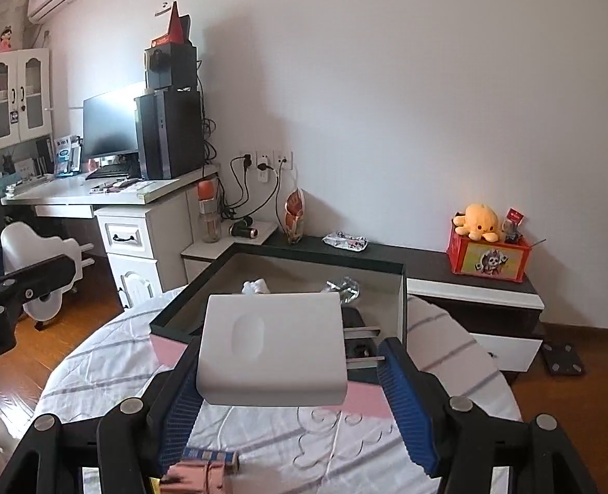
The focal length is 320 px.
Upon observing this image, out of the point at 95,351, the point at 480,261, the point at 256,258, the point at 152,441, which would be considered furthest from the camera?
the point at 480,261

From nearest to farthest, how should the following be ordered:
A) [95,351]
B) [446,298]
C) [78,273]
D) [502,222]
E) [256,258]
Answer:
[78,273] → [95,351] → [256,258] → [446,298] → [502,222]

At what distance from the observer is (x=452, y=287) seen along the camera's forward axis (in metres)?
1.077

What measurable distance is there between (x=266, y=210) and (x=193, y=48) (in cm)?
84.3

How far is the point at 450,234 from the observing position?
4.303 ft

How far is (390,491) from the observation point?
0.201m

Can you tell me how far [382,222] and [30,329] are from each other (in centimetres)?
203.1

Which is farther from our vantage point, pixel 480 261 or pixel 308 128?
pixel 308 128

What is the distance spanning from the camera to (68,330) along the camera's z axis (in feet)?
4.443

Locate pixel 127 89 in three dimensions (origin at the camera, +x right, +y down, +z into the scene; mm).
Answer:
(-857, -792, 1263)

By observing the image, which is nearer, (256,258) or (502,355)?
(256,258)

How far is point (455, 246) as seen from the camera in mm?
1178

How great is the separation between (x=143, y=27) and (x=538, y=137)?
2015 mm

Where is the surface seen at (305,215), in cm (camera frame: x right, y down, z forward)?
(0.6, -14.4, 146.5)

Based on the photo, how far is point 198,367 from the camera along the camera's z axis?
0.094m

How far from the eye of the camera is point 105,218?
107.9cm

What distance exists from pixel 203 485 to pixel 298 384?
17.1 centimetres

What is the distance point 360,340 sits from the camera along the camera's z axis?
121mm

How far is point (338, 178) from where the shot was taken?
1357 mm

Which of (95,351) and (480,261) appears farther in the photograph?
(480,261)

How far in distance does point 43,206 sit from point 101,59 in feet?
3.188

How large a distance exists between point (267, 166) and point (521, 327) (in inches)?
50.07

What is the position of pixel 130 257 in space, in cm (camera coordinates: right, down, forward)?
(-68.2, 3.6, 113.1)
